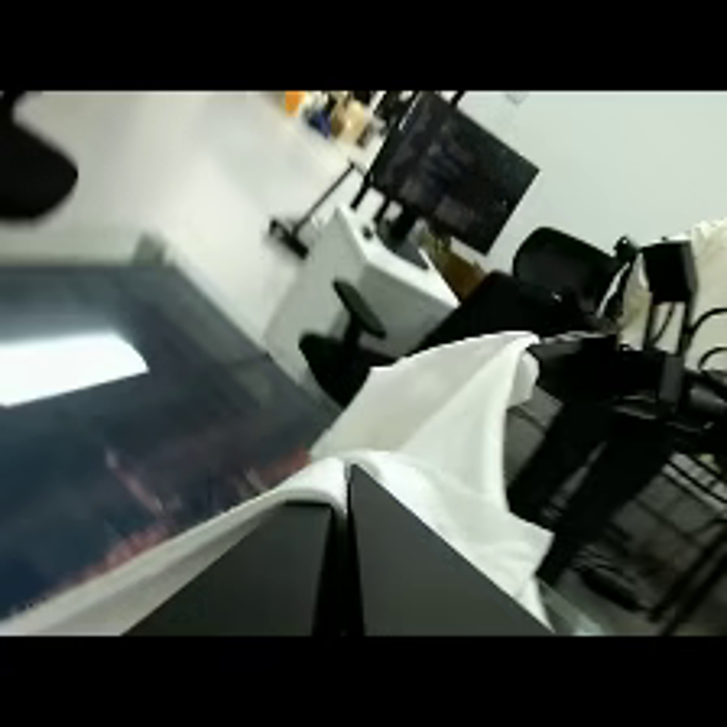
Give me the depth of the point at column 546, row 326. No need to be exact. Say it as you would aloud.
two hundred centimetres

Measure the straight-line distance from the point at column 556, row 615 to the point at column 546, row 326. No need to be exact. Say it as you would aloud.
ninety-five centimetres

What's the distance to the point at column 556, row 615 from the camera position? No need to be exact. Say it as you would aloud.
one hundred twenty-two centimetres

